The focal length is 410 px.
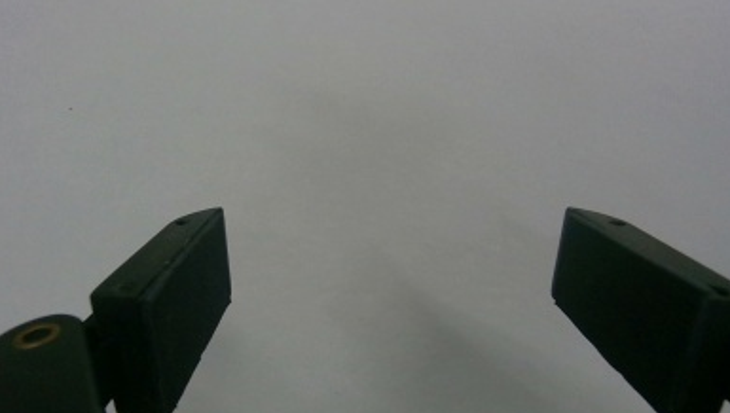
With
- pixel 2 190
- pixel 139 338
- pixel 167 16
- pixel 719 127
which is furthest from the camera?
pixel 167 16

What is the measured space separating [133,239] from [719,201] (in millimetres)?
223

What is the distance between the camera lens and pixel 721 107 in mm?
186

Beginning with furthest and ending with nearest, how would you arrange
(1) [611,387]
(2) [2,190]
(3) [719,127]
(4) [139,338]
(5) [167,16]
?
(5) [167,16], (3) [719,127], (2) [2,190], (1) [611,387], (4) [139,338]

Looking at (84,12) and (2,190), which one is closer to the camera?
(2,190)

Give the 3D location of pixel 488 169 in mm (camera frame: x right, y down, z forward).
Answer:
(49, -15, 168)

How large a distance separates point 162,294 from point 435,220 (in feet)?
0.353

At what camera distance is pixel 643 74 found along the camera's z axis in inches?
7.66

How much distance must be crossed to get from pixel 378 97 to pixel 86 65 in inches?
5.51

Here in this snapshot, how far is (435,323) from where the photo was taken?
0.138 m

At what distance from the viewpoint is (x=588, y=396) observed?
0.128m

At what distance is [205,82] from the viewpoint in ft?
0.615

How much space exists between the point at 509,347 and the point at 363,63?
0.137 m

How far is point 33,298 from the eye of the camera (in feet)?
0.451

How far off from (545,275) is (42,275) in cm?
17.8

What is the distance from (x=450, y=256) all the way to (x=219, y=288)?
0.279 ft

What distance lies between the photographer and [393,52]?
19.8cm

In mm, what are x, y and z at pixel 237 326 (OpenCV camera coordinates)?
(-42, 40, 135)

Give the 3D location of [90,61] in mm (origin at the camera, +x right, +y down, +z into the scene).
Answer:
(-132, -70, 193)

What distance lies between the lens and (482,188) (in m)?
0.163

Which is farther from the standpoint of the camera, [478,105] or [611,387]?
[478,105]

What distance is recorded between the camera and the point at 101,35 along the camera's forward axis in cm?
20.2

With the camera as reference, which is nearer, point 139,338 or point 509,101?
point 139,338
